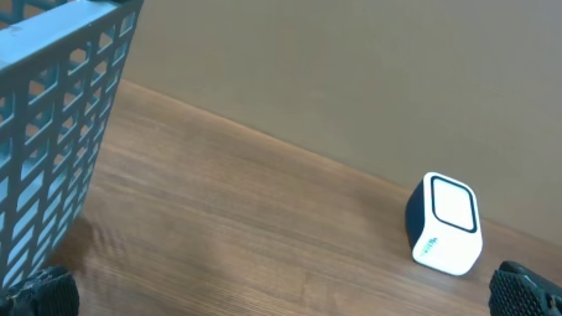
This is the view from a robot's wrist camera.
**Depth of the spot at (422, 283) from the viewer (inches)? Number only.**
21.0

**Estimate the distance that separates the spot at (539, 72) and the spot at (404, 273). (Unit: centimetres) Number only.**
36.7

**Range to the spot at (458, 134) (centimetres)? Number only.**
66.1

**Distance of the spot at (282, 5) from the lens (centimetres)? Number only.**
59.3

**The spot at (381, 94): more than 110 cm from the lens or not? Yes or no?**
No

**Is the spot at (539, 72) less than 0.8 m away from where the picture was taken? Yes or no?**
Yes

